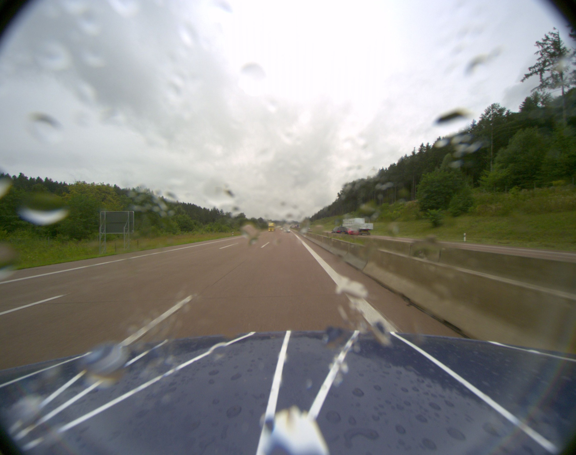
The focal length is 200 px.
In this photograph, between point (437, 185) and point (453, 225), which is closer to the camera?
point (453, 225)

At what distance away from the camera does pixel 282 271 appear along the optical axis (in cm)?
768

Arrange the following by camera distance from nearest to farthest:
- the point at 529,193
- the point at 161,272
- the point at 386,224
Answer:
the point at 161,272 < the point at 529,193 < the point at 386,224

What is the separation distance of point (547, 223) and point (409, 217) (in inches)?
1219

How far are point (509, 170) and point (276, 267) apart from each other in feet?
177

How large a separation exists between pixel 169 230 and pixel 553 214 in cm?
6620

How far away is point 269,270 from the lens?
800cm

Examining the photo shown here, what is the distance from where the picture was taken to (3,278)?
8.31 metres

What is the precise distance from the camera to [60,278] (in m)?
7.73

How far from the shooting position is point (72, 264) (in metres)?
11.2

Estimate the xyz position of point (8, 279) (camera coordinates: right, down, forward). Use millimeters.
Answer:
(-11004, 1954, 7931)

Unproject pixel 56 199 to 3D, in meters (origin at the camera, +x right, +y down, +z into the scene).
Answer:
(-41.13, -5.32, 35.81)

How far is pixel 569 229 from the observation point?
64.9 ft

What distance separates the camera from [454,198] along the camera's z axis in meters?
38.7

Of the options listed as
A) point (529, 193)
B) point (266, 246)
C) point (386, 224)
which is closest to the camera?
point (266, 246)

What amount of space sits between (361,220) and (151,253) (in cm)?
3829

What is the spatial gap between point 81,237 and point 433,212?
62713 mm

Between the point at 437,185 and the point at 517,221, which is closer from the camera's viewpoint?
the point at 517,221

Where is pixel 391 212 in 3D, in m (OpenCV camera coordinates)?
(33.53, -5.50, 66.64)

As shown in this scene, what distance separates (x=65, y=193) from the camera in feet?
128

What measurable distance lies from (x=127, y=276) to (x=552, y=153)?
55.8 metres

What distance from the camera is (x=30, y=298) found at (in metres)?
5.53

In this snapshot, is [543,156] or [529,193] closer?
[529,193]
